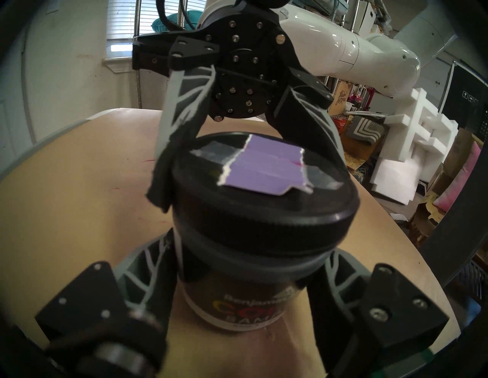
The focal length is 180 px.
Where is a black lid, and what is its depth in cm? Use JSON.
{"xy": [295, 223], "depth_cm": 5.3}
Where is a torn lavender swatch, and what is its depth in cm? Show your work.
Location: (268, 166)
Edges: (231, 159), (306, 172)
Apparent size = sqrt((306 - 231)^2 + (172 - 159)^2) = 76 px
True size: about 3.0 cm
Depth = focal length * true size / apparent size = 180 * 3.0 / 76 = 7.1 cm
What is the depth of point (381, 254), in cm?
14.9
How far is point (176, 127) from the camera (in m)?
0.071
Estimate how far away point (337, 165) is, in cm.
9.5
